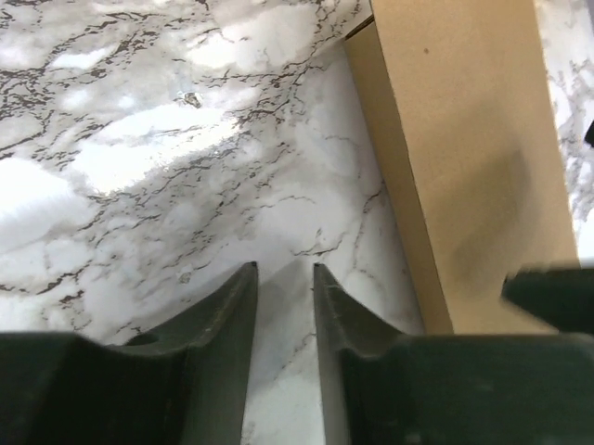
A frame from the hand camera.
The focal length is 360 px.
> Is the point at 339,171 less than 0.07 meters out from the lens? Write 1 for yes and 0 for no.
0
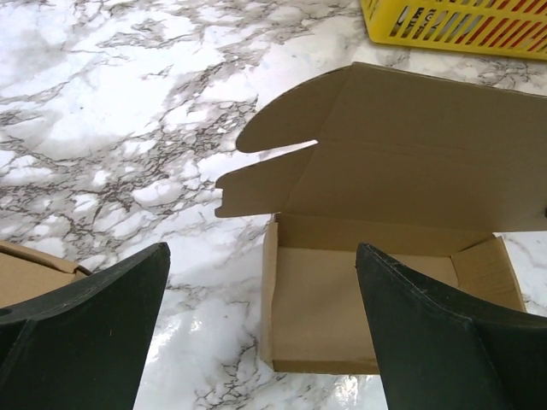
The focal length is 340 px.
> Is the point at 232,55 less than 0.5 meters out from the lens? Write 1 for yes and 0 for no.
1
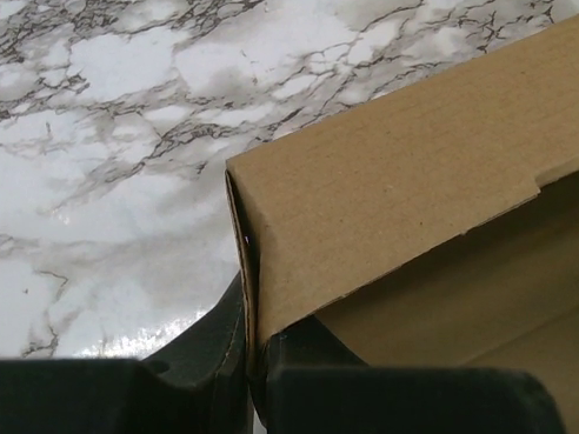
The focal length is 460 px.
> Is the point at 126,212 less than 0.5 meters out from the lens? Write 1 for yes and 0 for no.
1
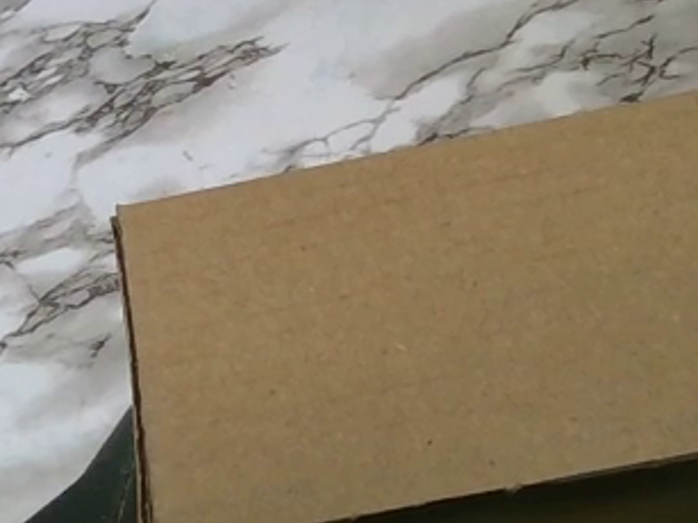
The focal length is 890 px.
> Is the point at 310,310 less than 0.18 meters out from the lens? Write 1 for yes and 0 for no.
1
